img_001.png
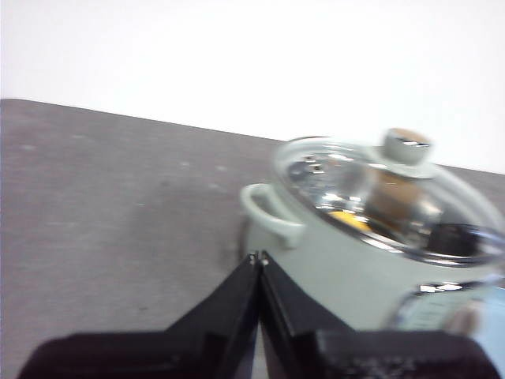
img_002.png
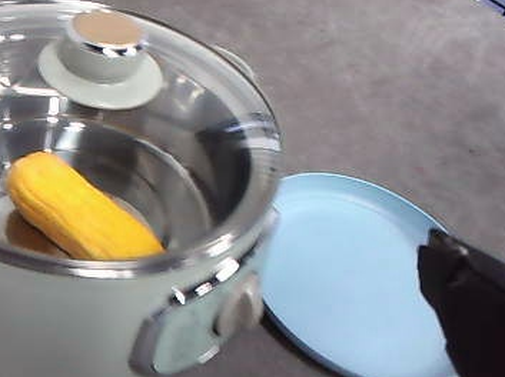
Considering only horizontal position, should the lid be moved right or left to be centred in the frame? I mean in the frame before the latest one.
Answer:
Left.
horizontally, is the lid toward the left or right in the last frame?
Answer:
Left.
